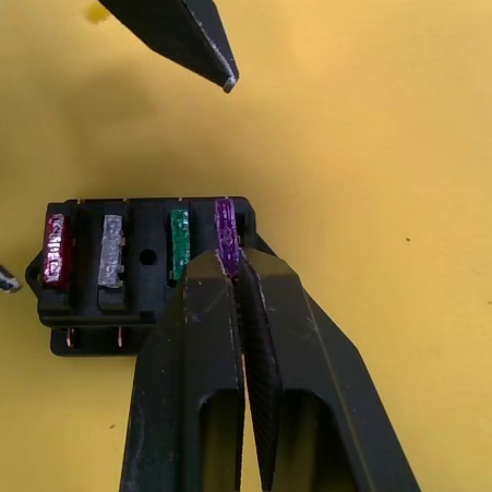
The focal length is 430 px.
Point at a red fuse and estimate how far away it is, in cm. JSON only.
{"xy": [57, 232], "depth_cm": 12.7}
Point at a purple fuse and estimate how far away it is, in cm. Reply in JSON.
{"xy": [229, 249], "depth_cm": 9.9}
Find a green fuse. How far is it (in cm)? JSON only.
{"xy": [178, 216], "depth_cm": 13.4}
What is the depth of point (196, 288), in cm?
7.5
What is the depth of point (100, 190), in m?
0.153
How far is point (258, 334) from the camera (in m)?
0.071
